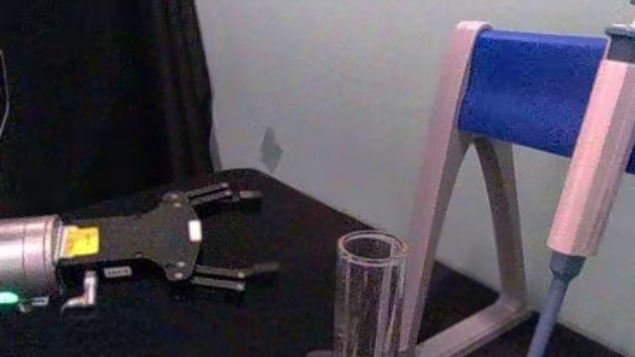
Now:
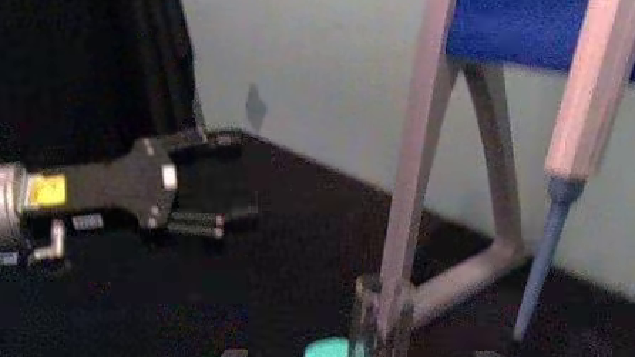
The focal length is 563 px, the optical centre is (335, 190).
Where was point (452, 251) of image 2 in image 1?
[460, 298]
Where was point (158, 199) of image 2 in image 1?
[184, 253]
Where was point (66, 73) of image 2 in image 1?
[90, 114]
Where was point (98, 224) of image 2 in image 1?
[127, 274]
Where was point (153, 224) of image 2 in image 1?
[179, 276]
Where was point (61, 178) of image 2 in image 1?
[95, 230]
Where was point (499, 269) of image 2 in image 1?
[504, 324]
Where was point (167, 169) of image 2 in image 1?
[193, 224]
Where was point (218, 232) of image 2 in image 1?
[240, 285]
